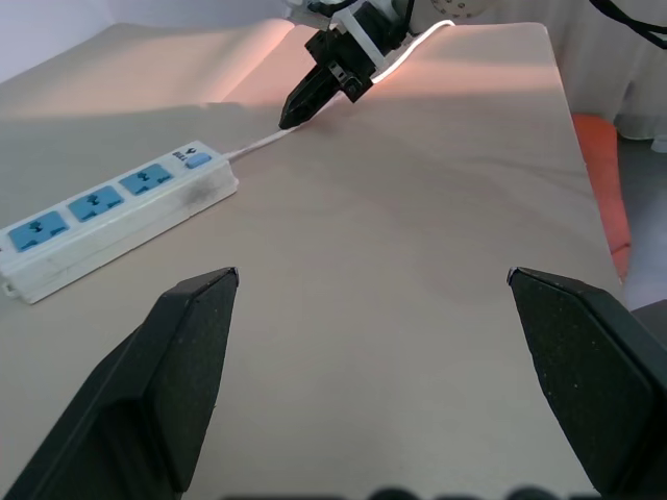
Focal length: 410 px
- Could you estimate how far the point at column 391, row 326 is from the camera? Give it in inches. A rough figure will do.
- 9 inches
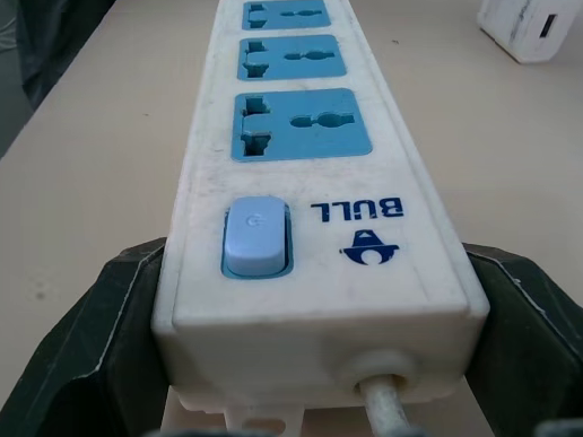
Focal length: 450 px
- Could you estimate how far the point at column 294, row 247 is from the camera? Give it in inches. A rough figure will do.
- 3 inches
